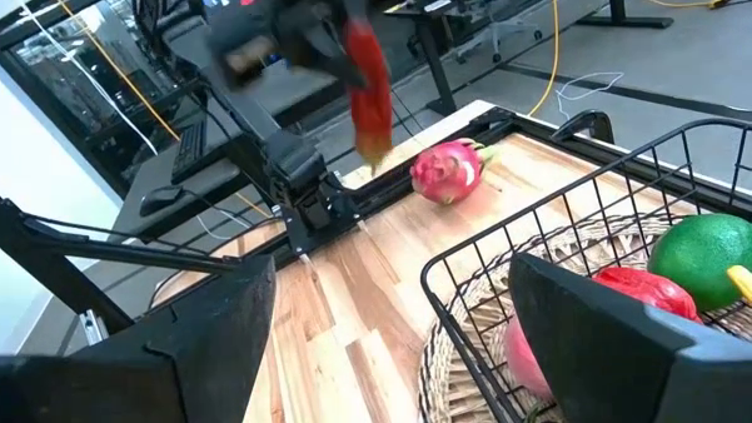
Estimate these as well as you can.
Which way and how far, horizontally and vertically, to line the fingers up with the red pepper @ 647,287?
Right: 0.211 m and down: 0.116 m.
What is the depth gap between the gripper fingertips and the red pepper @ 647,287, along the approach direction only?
0.169 m.
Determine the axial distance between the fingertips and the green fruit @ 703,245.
0.187 m.
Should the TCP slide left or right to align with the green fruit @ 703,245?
Right.
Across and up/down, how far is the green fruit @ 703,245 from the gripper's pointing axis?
Right: 0.261 m and down: 0.090 m.
